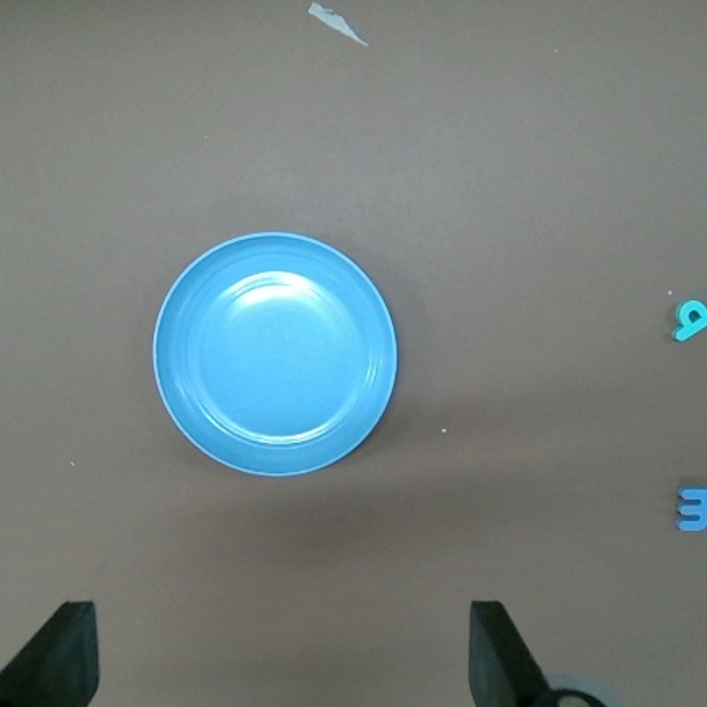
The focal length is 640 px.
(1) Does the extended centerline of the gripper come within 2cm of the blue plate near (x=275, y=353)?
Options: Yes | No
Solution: No
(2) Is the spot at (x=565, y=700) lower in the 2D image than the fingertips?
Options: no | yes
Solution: yes
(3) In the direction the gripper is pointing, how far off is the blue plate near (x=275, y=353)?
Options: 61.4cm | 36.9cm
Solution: 36.9cm
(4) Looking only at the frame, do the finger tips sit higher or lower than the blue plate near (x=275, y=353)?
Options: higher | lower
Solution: lower
